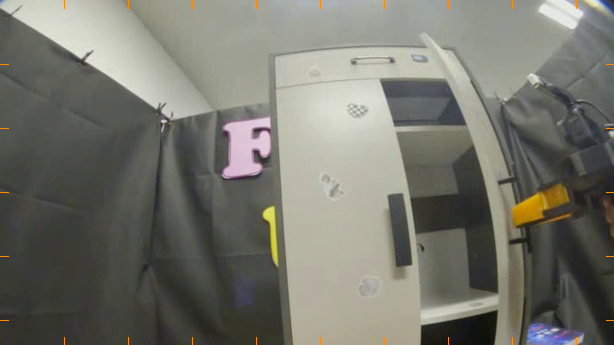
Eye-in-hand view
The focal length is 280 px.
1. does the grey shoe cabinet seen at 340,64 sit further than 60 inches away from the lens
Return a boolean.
False
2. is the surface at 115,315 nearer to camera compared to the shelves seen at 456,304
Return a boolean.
False
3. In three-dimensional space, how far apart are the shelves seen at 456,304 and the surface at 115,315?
Roughly 42.9 inches.
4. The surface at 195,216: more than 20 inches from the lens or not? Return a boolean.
True
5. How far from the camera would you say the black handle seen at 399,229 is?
Roughly 18.5 inches.
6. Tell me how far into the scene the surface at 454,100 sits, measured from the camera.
Roughly 28.2 inches.
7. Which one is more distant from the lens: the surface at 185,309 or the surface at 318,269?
The surface at 185,309.
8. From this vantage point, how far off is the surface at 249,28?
Roughly 82.0 inches.
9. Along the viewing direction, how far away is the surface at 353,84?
Roughly 26.1 inches.
